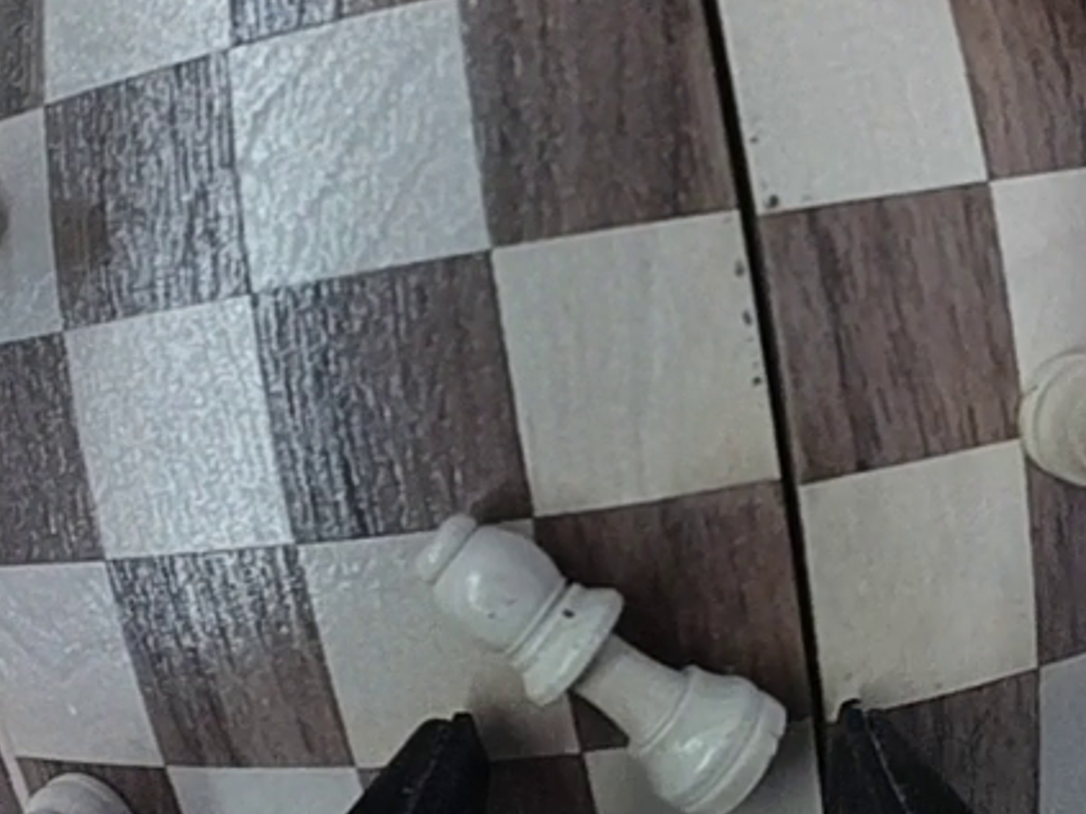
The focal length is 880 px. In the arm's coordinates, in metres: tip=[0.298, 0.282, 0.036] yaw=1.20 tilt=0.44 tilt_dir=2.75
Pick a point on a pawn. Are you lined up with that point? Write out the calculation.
Pawn: pixel (702, 730)
Going straight down, the gripper lands at: (652, 754)
Gap right in the picture ≈ 0.006 m
Gap up in the picture ≈ 0.008 m
Picture right, in the arm's axes = (cos(yaw), sin(yaw)) = (cos(1.20), sin(1.20)) = (0.362, 0.932)
Picture up, in the arm's axes = (-sin(yaw), cos(yaw)) = (-0.932, 0.362)
Move = gap right × picture right + gap up × picture up = 0.006 × (0.362, 0.932) + 0.008 × (-0.932, 0.362) = (-0.005, 0.008) m
New position = tip + move = (0.298, 0.282) + (-0.005, 0.008) = (0.293, 0.290) m
Length of the move = √((-0.005)² + 0.008²) = 0.009 m
Lined up (within 0.02 m)? 0.009 < 0.02, so yes
